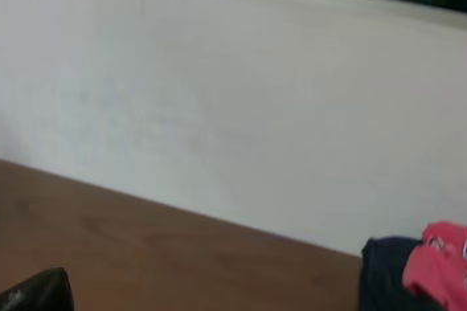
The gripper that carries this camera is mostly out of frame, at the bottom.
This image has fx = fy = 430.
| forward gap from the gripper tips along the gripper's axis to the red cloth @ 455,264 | 0.274 m |
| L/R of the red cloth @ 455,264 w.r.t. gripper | right |
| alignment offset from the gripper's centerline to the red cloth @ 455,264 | right: 0.177 m, down: 0.218 m |
